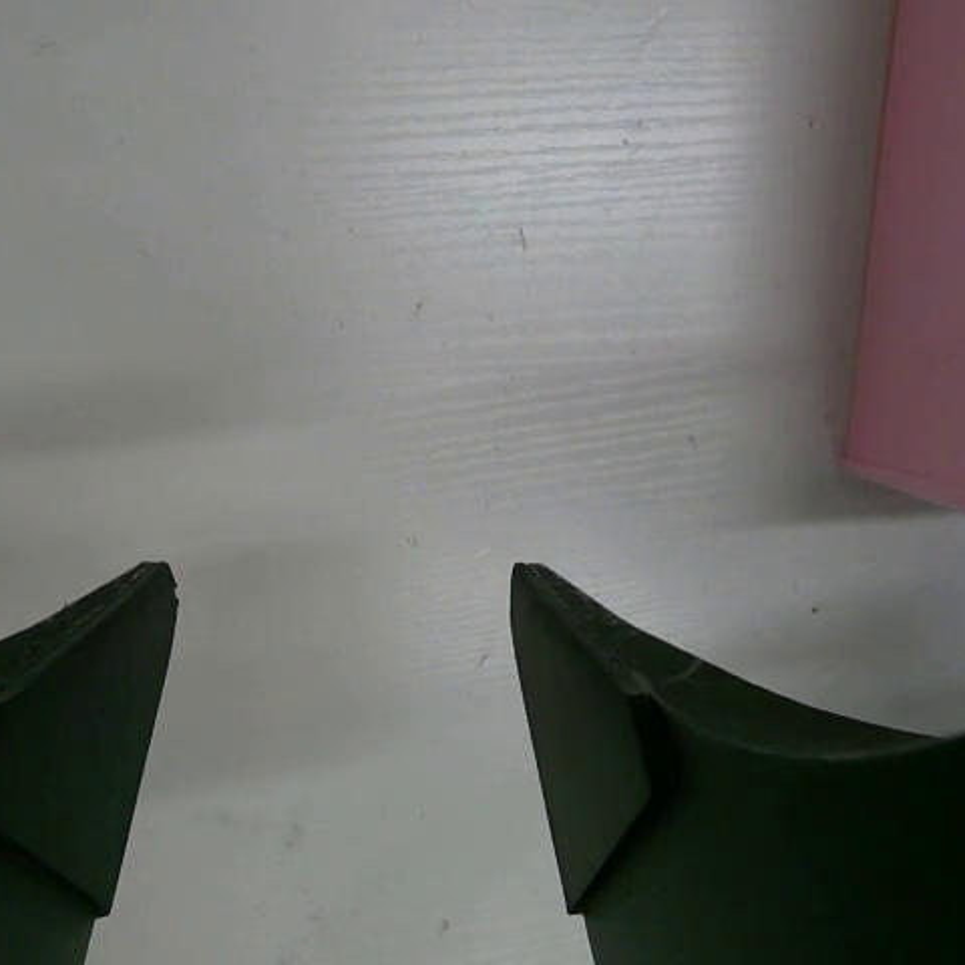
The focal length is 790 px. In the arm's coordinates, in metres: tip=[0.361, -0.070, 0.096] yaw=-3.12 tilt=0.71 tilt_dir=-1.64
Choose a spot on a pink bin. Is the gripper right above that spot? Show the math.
Pink bin: at (927, 433)
Going straight down, the gripper lands at: (325, 497)
Gap right in the picture ≈ 0.159 m
Gap up in the picture ≈ 0.021 m
Picture right, in the arm's axes = (cos(yaw), sin(yaw)) = (cos(-3.12), sin(-3.12)) = (-1.000, -0.022)
Picture up, in the arm's axes = (-sin(yaw), cos(yaw)) = (0.022, -1.000)
Move = gap right × picture right + gap up × picture up = 0.159 × (-1.000, -0.022) + 0.021 × (0.022, -1.000) = (-0.159, -0.024) m
Target = tip + move = (0.361, -0.070) + (-0.159, -0.024) = (0.202, -0.094) m
Length of the move = √((-0.159)² + (-0.024)²) = 0.161 m
Lined up (within 0.02 m)? 0.161 ≥ 0.02, so no
